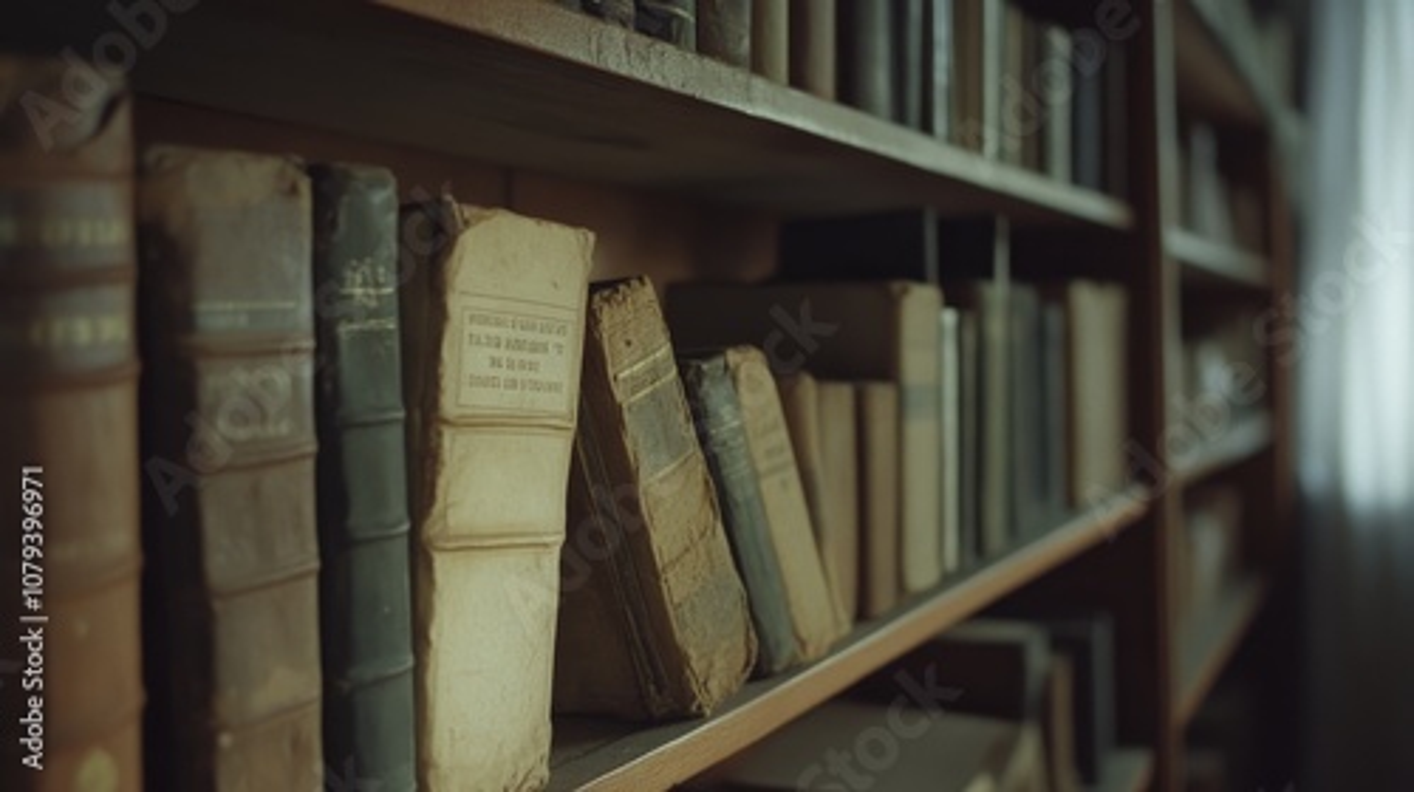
Need depth of the brown leather book seen at (646, 533) from the camera.
a. 22 centimeters
b. 100 centimeters
c. 10 centimeters
d. 47 centimeters
Answer: b.
How far into the scene is the dark green book seen at (739, 504), counting from the camera?
a. 108 centimeters
b. 26 centimeters
c. 221 centimeters
d. 53 centimeters
Answer: a.
Between the two, the brown leather book seen at (646, 533) and the dark green book seen at (739, 504), which is the larger?
a. the brown leather book
b. the dark green book
Answer: a.
